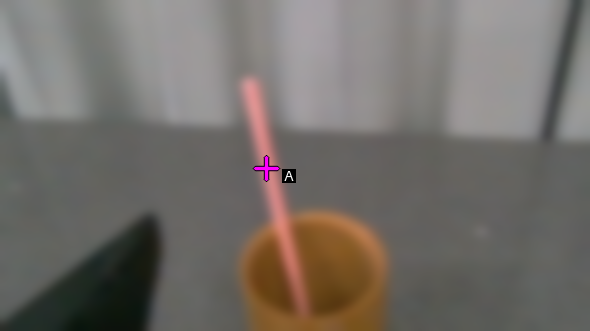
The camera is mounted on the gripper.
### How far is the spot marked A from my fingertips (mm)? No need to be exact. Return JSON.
{"result_mm": 211}

